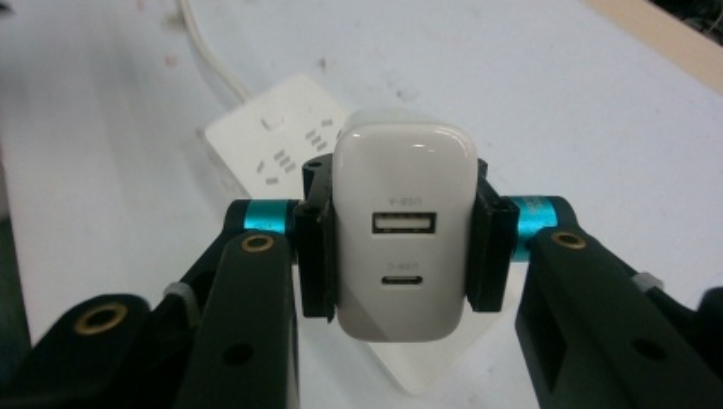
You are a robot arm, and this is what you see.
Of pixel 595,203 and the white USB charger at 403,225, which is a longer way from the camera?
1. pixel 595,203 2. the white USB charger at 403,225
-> 1.
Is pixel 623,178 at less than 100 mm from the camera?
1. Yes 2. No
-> 2.
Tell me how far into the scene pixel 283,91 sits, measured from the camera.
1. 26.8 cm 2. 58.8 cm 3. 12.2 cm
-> 1.
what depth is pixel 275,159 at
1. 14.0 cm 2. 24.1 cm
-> 2.
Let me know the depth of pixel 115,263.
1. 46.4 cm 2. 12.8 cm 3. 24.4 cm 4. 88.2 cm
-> 3.
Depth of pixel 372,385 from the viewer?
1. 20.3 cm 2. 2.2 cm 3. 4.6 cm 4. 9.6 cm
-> 1.
